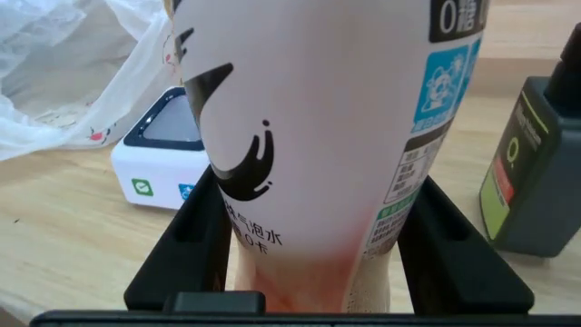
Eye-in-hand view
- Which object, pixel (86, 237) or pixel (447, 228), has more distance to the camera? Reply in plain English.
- Of pixel (86, 237) and pixel (447, 228), the camera is farther from pixel (86, 237).
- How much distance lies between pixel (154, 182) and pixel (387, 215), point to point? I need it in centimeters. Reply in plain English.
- Pixel (154, 182) and pixel (387, 215) are 21.9 centimetres apart.
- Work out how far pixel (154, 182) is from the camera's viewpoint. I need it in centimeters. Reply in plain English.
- Measured from the camera, pixel (154, 182) is 24.7 centimetres away.
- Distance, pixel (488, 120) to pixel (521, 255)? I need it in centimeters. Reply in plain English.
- Measured point to point, pixel (488, 120) and pixel (521, 255) are 17.9 centimetres apart.
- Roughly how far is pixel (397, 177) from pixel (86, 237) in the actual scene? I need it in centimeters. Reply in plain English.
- As the crow flies, pixel (397, 177) to pixel (86, 237) is 30.5 centimetres.
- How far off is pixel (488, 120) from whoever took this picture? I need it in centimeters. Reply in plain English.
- As far as I can tell, pixel (488, 120) is 33.3 centimetres from the camera.
